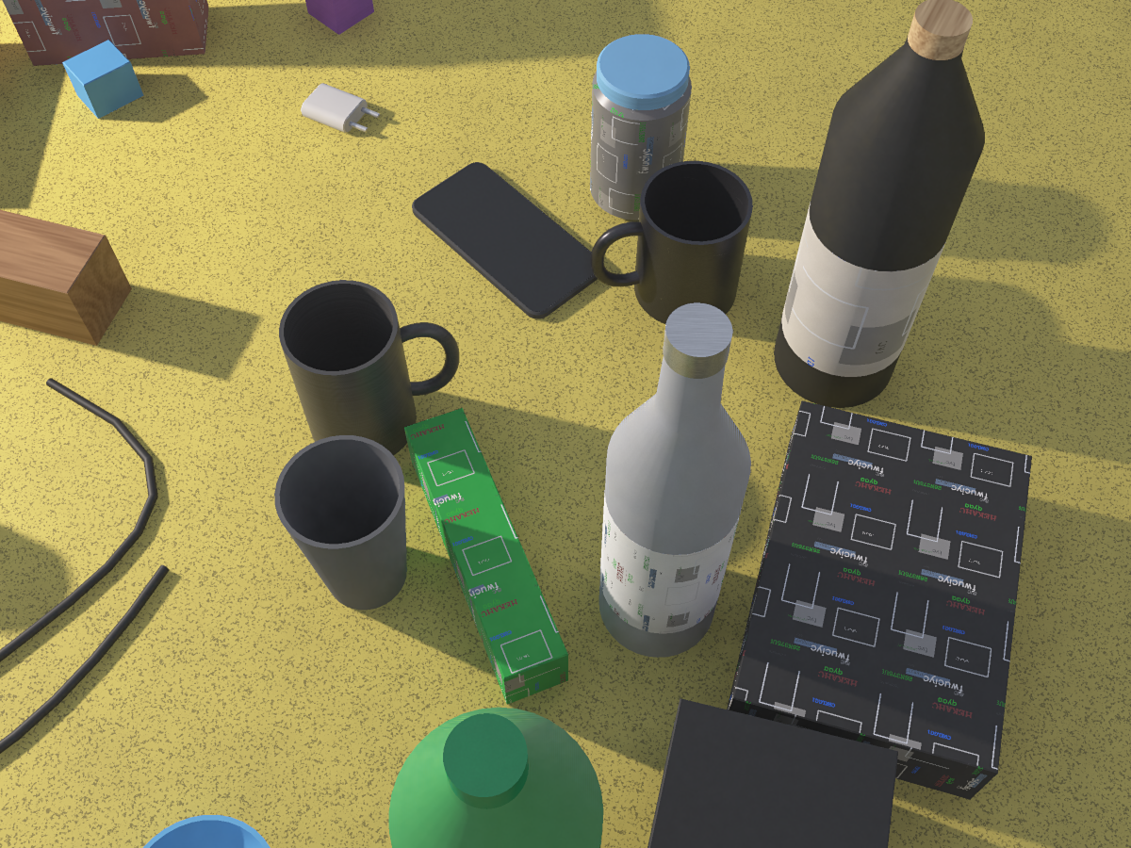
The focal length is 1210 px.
distance from the mug at (351, 340) to the surface at (856, 174) is roughly 362 millimetres
The camera is separated from the mug at (351, 340) by 846 millimetres.
The estimated depth of the phone at (506, 239) from the camera is 949 millimetres.
The z-distance from the camera to the surface at (856, 174) is 692 millimetres.
From the lens, the surface at (657, 833) is about 634 millimetres away.
Measured from the camera, the cup at (348, 509) is 785 millimetres away.
distance from the phone at (506, 239) to the cup at (348, 509) is roughly 275 millimetres
Relative to the camera, the surface at (828, 645) sits at a depth of 719 millimetres.
